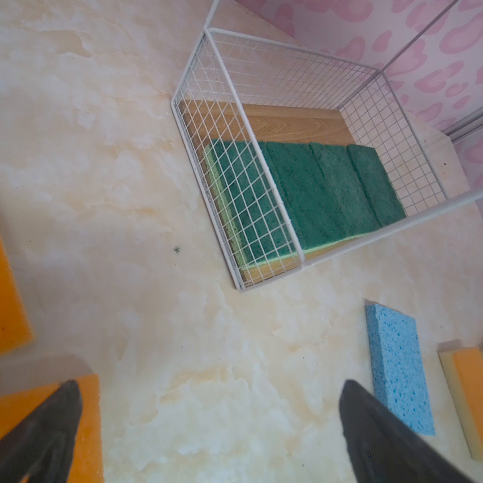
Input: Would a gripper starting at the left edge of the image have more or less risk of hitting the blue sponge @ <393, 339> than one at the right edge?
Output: Less
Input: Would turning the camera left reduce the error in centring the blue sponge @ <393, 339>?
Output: No
